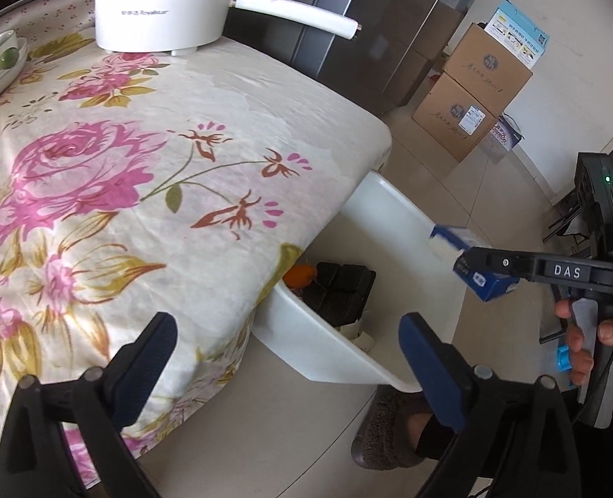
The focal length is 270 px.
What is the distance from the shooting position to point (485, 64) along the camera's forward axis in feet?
2.49

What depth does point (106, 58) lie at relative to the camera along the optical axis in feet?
0.76

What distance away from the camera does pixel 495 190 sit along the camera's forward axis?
1.17 m

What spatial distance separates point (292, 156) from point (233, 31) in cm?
52.2

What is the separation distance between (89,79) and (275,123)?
0.25 m

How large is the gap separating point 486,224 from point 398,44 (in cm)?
77.2

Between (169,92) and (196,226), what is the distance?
183 mm

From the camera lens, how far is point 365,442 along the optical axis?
38.9 cm

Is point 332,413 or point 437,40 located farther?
point 437,40

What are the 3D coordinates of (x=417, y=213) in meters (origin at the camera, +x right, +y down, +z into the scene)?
(0.152, -0.047, 0.351)

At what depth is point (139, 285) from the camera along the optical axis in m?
0.14

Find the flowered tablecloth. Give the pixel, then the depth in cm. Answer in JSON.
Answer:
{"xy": [130, 191], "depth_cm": 16.6}

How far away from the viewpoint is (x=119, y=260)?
0.463 feet

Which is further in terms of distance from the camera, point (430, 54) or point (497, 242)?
point (497, 242)

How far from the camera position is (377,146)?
0.991ft

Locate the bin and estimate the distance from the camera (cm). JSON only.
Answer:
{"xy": [321, 342], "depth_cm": 25.5}

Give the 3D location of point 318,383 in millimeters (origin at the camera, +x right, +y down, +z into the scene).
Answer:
(26, 244, 453)

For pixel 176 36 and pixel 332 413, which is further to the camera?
pixel 332 413

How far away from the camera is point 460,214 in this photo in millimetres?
885
